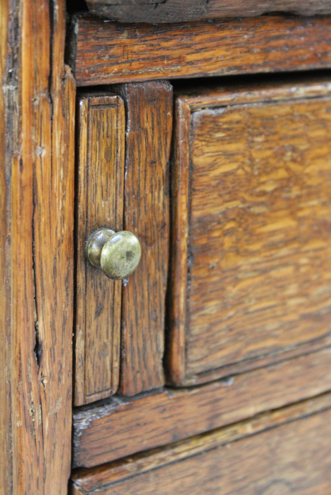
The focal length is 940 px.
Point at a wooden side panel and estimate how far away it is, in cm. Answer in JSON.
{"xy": [147, 230], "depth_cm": 39.9}
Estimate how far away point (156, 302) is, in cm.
41.2
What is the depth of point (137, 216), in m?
0.394
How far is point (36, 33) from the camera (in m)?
0.345
